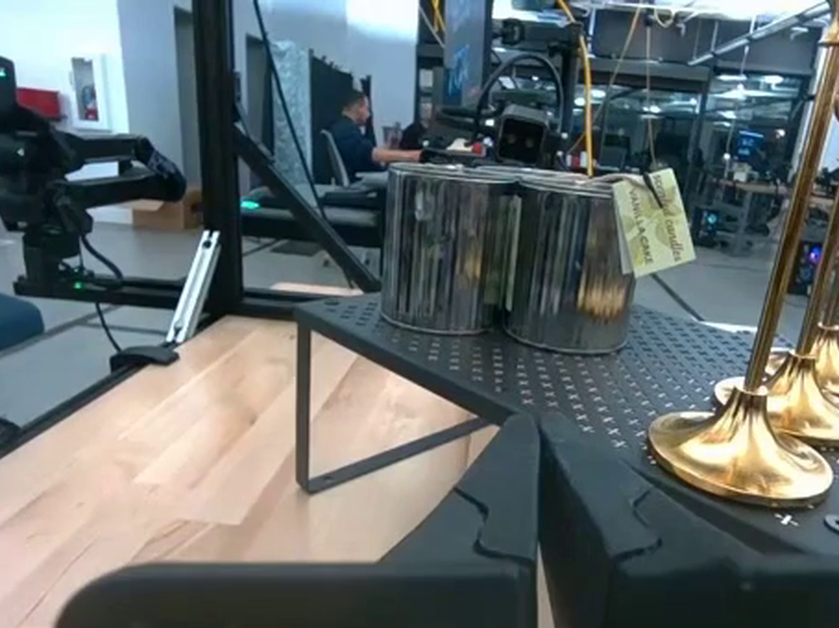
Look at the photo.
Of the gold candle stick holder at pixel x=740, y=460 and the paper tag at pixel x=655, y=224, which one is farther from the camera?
The paper tag, by depth.

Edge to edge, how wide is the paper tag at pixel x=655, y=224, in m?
Probably around 0.034 metres.

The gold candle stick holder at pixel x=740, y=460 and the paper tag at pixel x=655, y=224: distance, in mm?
Looks like 146 millimetres.

